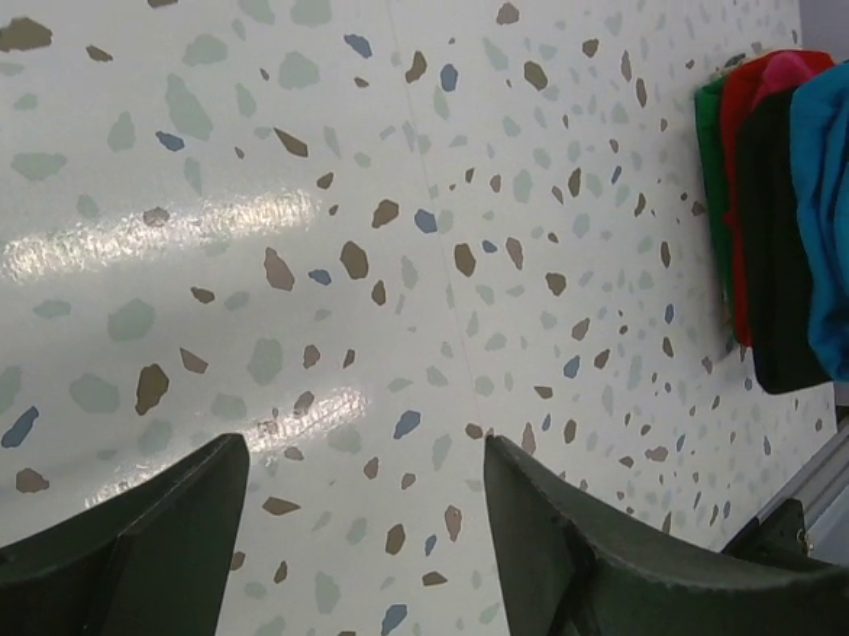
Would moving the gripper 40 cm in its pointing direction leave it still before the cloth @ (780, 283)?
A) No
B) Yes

A

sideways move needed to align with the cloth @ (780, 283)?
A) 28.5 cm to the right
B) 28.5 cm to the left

A

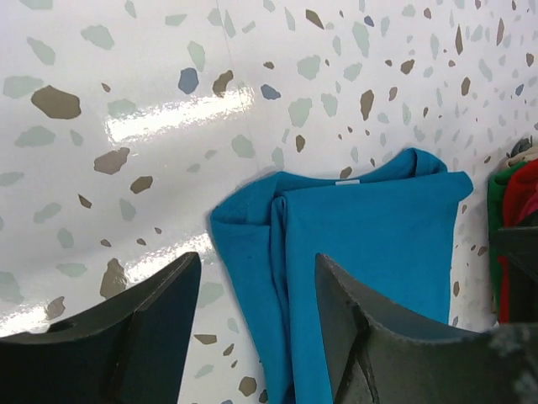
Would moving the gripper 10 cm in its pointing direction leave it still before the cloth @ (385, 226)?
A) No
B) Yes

A

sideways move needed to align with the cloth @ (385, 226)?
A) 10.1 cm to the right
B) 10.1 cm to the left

A

